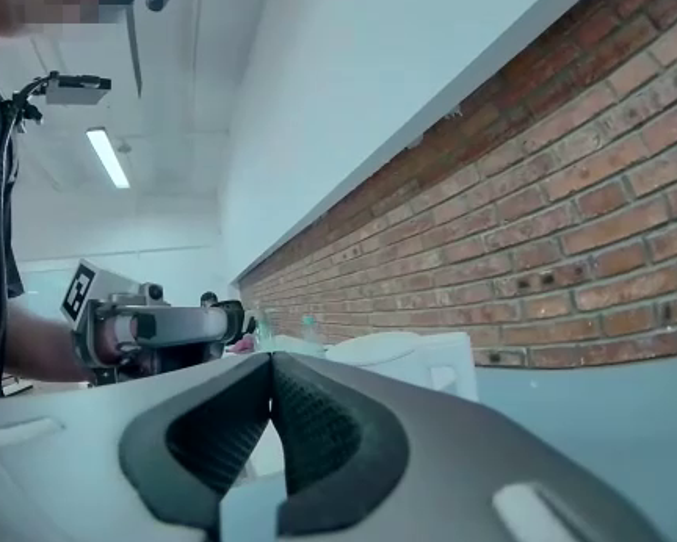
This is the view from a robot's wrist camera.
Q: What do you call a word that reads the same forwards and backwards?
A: It is called a palindrome.
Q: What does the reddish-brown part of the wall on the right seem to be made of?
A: It seems to be made of bricks with mortar between them.
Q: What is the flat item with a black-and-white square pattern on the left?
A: It is a marker tag, the kind used for visual tracking.
Q: Can you tell if the surface at (x=96, y=72) is closer to the camera than the spot @ (x=403, y=354)? Reply YES or NO.
A: NO
Q: Calculate the distance from the surface at (x=412, y=249) to the spot @ (x=403, y=354).
A: Around 549 mm.
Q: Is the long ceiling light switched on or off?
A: The long ceiling light is switched on.
